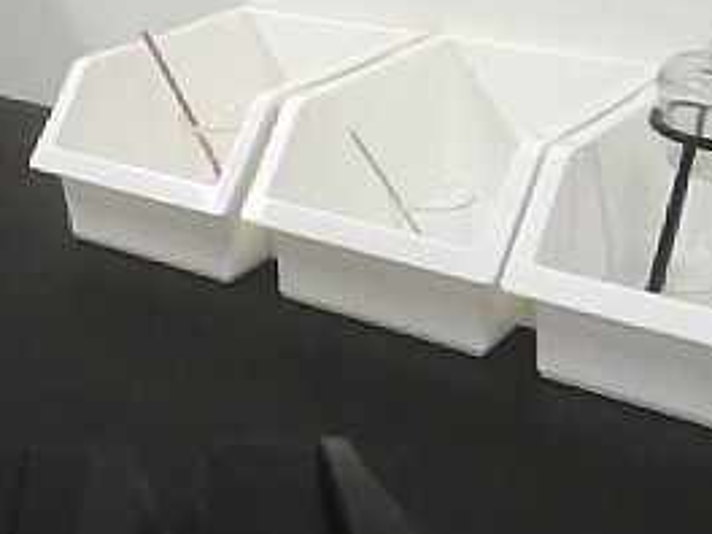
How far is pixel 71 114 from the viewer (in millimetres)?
829

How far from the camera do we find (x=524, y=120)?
2.903 ft

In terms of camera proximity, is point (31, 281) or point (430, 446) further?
point (31, 281)

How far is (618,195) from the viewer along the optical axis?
29.07 inches

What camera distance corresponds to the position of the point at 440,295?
2.359 ft

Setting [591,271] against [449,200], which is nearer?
[591,271]

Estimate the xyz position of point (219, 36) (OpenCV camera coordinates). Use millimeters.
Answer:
(-95, -163, 936)

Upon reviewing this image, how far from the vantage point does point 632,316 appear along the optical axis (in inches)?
25.43

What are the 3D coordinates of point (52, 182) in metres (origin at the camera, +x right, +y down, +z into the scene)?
(-0.221, -0.061, 0.957)

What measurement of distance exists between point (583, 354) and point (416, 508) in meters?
0.14

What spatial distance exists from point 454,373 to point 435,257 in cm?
6.3

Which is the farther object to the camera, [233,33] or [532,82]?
[233,33]

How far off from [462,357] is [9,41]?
0.59 meters

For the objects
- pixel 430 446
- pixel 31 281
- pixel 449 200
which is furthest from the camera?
pixel 449 200

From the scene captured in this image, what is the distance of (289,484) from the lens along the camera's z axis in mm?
110

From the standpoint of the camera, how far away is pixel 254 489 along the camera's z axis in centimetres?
10.8

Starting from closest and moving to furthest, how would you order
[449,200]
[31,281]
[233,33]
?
[31,281]
[449,200]
[233,33]

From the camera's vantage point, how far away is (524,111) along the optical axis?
0.88 m

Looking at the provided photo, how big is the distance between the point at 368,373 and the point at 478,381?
0.06 meters

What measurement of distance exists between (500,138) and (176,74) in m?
0.22

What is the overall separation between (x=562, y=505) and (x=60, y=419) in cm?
23.7

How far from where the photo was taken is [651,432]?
2.178 feet

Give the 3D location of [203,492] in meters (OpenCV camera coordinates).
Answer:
(-0.012, 0.018, 0.107)
